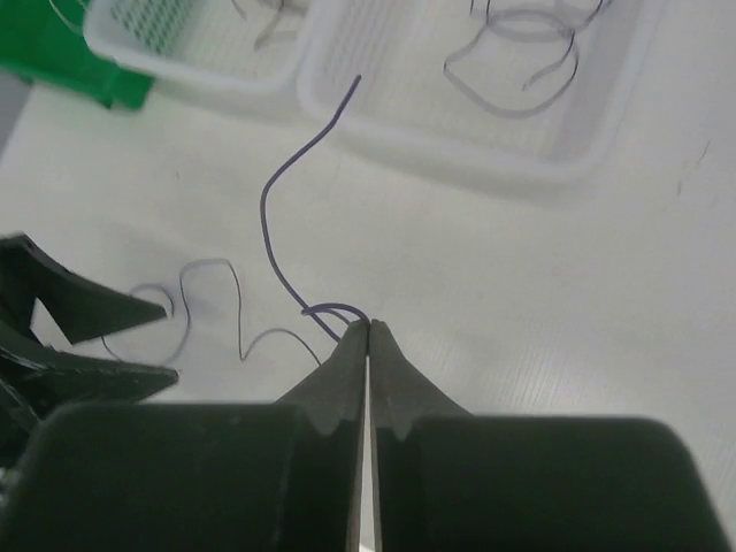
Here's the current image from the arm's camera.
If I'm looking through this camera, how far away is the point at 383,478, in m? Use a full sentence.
The point at 383,478 has a depth from the camera of 0.053 metres.
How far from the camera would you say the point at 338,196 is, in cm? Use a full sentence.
The point at 338,196 is at a depth of 48.0 centimetres.
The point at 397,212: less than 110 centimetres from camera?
Yes
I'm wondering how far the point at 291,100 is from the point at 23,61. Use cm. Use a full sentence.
The point at 23,61 and the point at 291,100 sit about 42.1 centimetres from each other.
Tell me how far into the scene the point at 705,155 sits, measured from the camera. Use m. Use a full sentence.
Measured from the camera, the point at 705,155 is 0.401 metres away.
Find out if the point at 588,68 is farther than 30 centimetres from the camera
Yes
